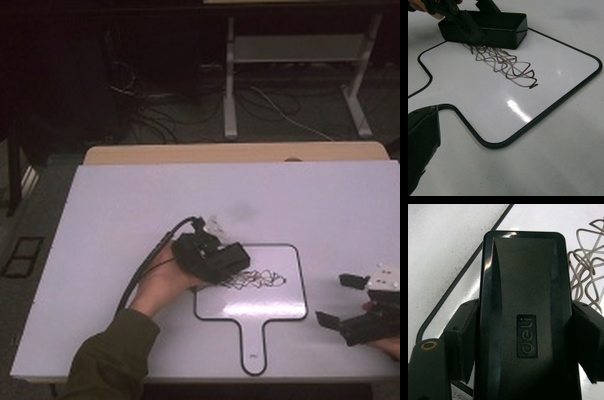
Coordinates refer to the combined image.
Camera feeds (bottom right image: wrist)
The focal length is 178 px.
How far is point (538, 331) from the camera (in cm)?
7.8
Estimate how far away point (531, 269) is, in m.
0.087
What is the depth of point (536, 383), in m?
0.072
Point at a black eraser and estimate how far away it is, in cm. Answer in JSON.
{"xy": [526, 322], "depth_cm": 7.9}
